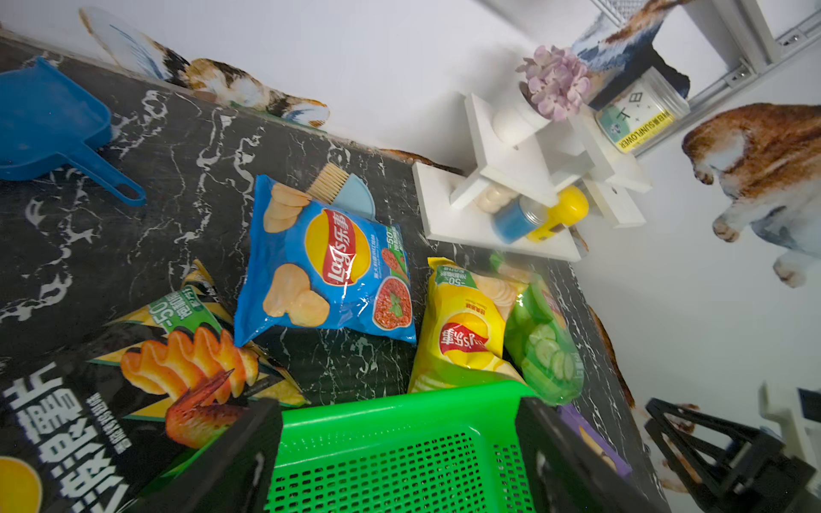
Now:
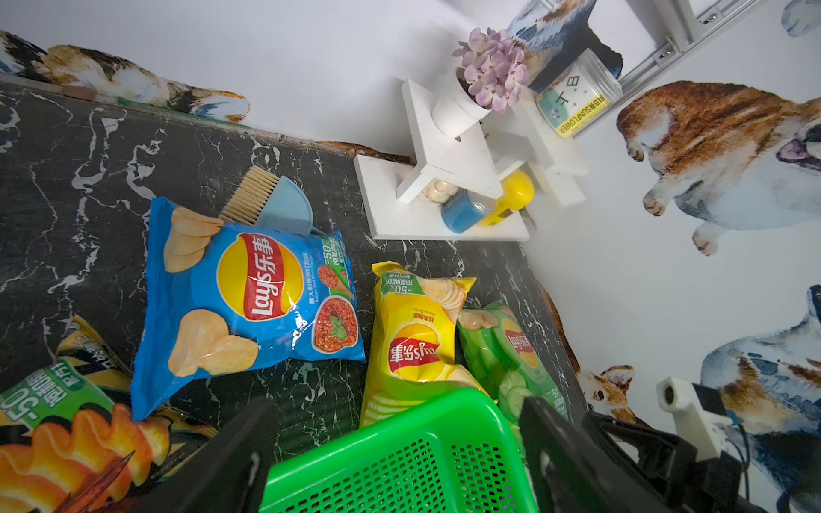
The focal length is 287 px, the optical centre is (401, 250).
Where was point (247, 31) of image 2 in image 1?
[340, 49]
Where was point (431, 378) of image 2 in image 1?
[479, 366]
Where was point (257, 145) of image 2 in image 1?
[332, 147]
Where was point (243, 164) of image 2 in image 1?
[321, 161]
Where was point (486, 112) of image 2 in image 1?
[547, 122]
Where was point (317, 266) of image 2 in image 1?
[381, 248]
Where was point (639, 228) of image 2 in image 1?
[706, 254]
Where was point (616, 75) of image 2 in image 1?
[683, 95]
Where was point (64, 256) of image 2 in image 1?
[187, 216]
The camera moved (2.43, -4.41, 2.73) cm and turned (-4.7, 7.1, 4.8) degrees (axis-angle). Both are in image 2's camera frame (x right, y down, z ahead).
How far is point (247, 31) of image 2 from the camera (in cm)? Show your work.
Match in image 1: (340, 49)
Lens distortion: small, but non-square pixels can throw off triangulation
Depth by eye ≈ 33.1 cm
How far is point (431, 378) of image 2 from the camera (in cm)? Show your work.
Match in image 1: (479, 366)
Lens distortion: small
With the camera's turn undone = (479, 366) rotated by (4.7, -7.1, -4.8) degrees = (448, 332)
Shift in y = 332 − 378 = -46 px
Pixels from centre = 332 − 250 = 82 px
Depth = (focal length × move down − pixels from centre × move ahead) ÷ shift = (287 × (-4.41) − 82 × 2.73) ÷ (-46) = (-1265.67 − 223.86) ÷ (-46) = -1489.53 ÷ (-46) = 32.4 cm
